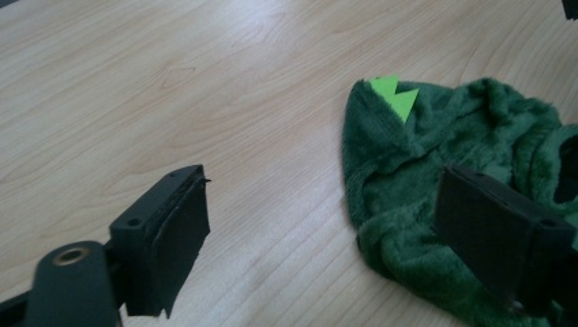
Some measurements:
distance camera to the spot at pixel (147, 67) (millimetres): 243
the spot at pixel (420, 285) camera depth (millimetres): 152
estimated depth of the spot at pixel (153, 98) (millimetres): 229
